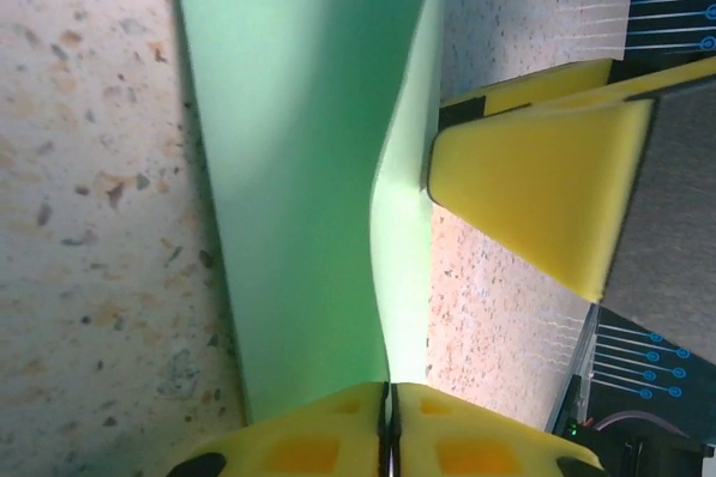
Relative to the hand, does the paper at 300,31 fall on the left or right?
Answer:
left
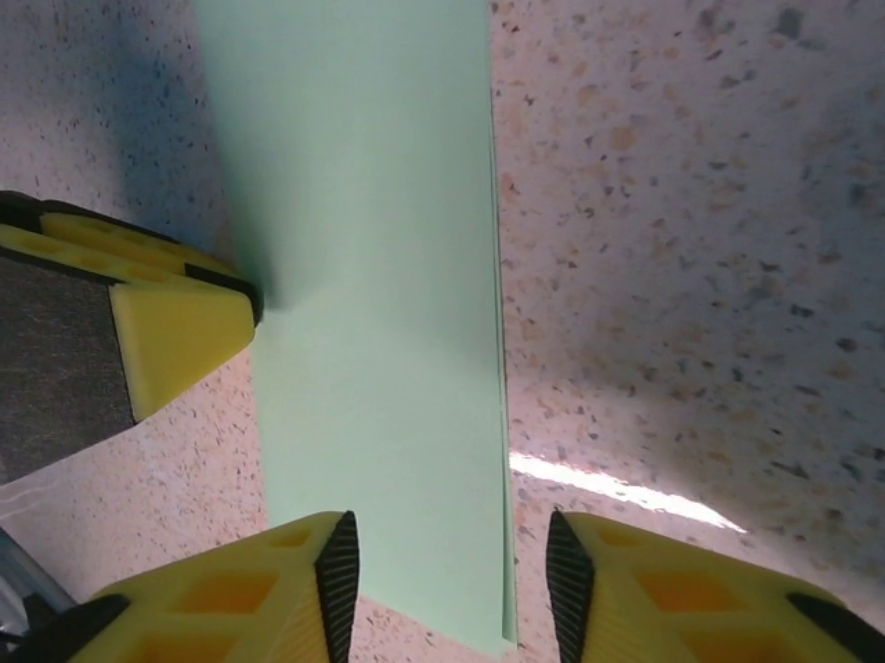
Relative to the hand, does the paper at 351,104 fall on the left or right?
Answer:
left
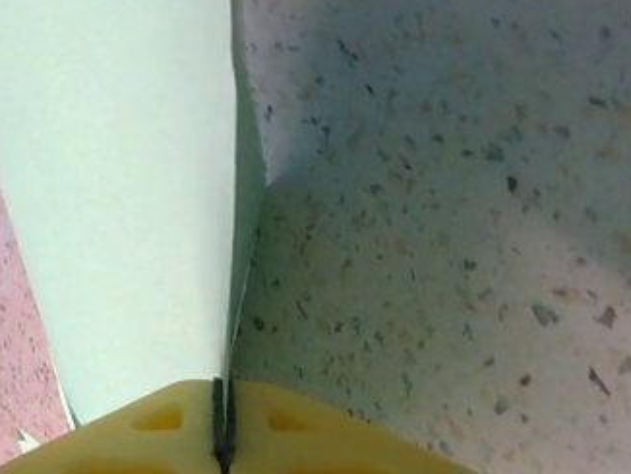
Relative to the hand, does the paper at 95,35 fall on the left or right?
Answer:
left
